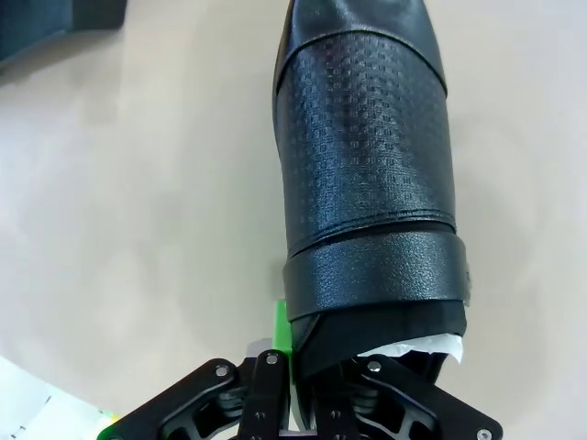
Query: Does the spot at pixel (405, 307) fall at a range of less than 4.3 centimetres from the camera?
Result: No
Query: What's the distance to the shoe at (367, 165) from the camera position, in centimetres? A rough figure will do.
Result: It's about 10 centimetres away.
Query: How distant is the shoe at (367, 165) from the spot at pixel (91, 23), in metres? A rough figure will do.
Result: Roughly 0.23 metres.
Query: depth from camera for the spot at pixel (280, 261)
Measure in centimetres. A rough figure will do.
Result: Approximately 23 centimetres.
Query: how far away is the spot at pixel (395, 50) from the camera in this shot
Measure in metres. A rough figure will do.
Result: Maybe 0.10 metres.
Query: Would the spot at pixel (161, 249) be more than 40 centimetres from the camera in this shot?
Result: No
